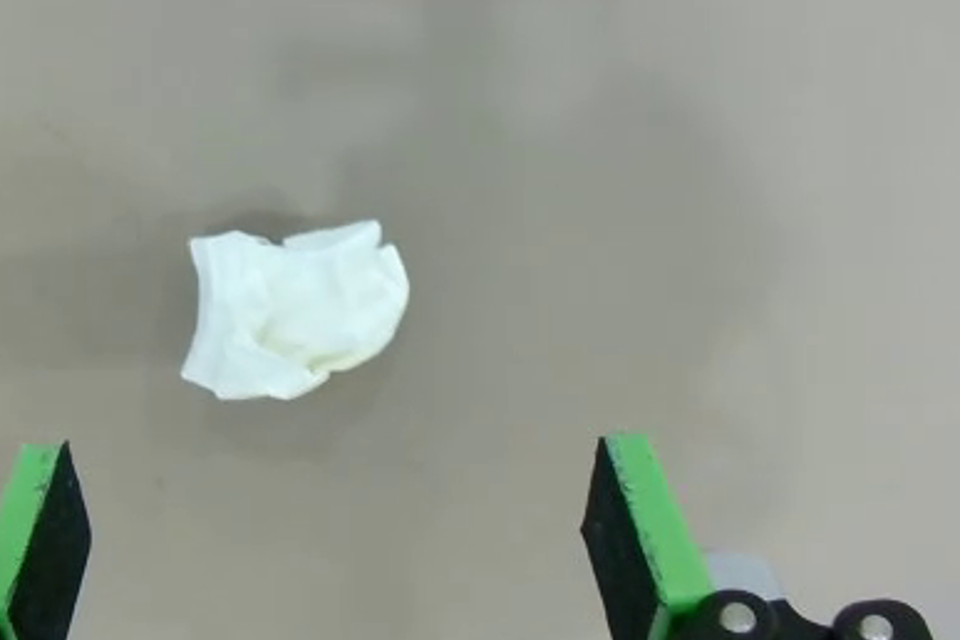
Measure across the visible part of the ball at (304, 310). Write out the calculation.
True size ≈ 5.2 cm
Edge pixels: (198, 319), (408, 303)
Size in pixels = √((408 - 198)² + (319 - 303)²) = 211 px
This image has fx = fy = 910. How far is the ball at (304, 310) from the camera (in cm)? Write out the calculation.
Depth = focal length × true size / size in pixels = 910 × 5.2 / 211 = 22.4 cm
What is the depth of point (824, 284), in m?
0.23
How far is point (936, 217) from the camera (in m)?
0.23
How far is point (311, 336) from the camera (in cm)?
21.3
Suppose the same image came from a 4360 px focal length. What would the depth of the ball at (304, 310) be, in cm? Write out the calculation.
Depth = focal length × true size / size in pixels = 4360 × 5.2 / 211 = 107.5 cm
